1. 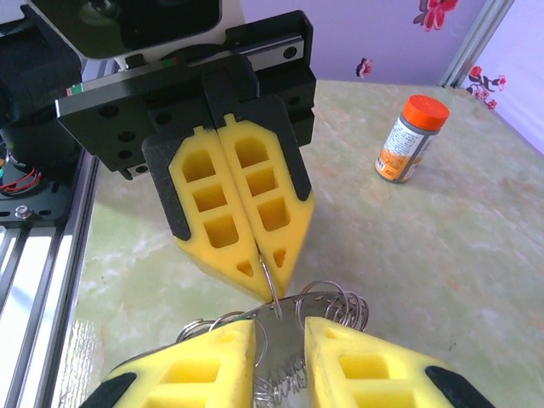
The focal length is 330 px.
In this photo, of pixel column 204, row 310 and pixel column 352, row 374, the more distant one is pixel column 204, row 310.
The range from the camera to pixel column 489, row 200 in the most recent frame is 47.1 cm.
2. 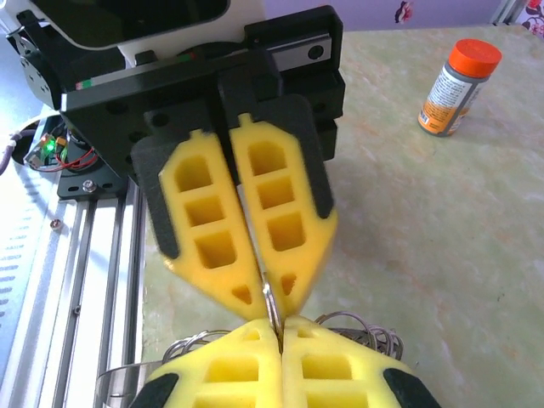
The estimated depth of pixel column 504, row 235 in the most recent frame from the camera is 35.6 cm.
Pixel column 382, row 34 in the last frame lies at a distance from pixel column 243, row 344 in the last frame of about 65.6 cm.
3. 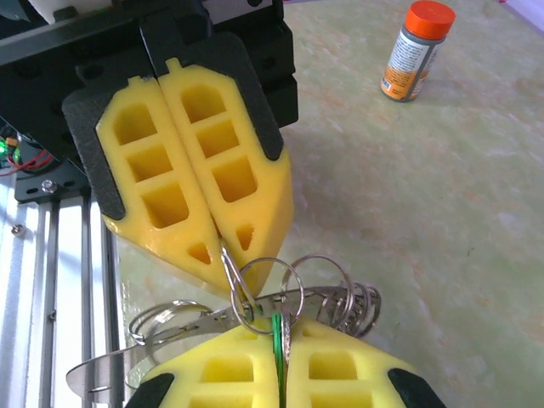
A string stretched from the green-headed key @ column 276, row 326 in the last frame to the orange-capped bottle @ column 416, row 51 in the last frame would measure 40.6 cm.
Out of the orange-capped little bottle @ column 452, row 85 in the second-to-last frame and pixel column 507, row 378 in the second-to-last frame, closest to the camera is pixel column 507, row 378 in the second-to-last frame.
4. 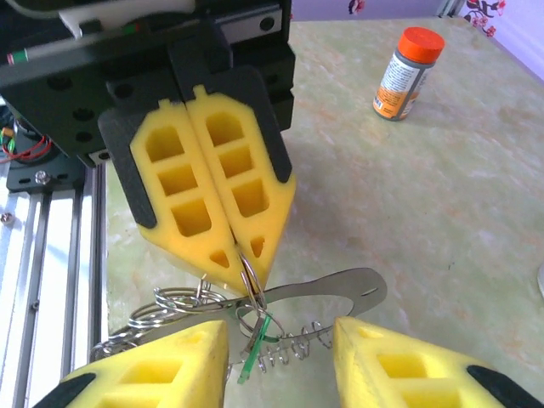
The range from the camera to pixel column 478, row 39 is 64.6 cm.
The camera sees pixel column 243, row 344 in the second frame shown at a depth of 7.5 cm.
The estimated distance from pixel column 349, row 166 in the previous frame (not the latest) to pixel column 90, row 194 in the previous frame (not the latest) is 28.6 cm.
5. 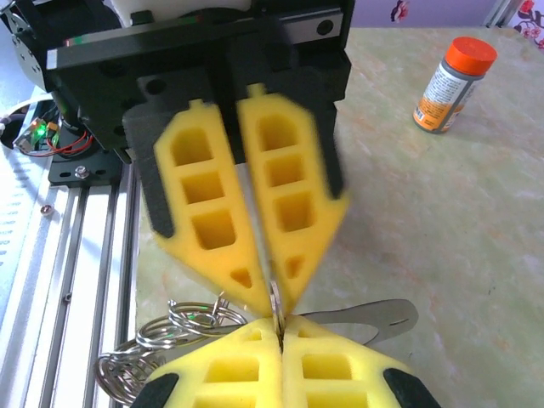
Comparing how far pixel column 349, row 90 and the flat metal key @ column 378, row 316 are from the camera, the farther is pixel column 349, row 90.
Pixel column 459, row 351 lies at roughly 28.5 cm from the camera.
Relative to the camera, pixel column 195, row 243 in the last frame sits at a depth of 8.9 cm.
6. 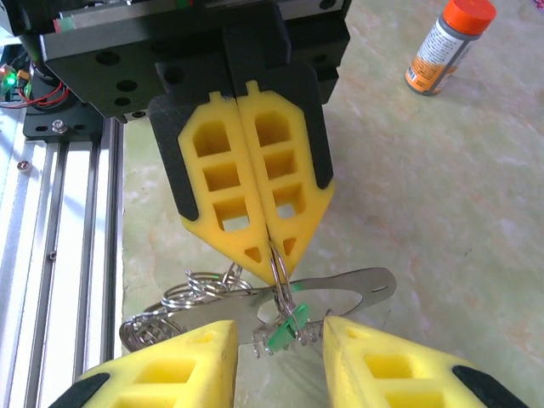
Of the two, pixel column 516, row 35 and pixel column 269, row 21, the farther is pixel column 516, row 35.
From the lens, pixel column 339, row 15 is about 12.5 cm away.
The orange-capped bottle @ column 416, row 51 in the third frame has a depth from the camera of 38.5 cm.
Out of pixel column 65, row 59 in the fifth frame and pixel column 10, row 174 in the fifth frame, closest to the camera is pixel column 65, row 59 in the fifth frame.
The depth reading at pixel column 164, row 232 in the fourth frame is 9.9 cm.
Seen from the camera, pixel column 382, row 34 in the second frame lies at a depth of 59.7 cm.
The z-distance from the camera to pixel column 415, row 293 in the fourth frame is 32.0 cm.
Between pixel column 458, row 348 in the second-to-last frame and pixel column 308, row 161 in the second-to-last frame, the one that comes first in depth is pixel column 308, row 161 in the second-to-last frame.
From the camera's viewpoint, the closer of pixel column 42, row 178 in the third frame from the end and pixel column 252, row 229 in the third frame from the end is pixel column 252, row 229 in the third frame from the end.
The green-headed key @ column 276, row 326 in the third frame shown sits 7.8 cm from the camera.
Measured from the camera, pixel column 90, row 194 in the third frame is 34.8 cm away.
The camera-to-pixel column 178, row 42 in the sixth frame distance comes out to 9.9 cm.
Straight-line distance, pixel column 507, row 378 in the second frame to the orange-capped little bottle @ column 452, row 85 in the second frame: 30.7 cm.
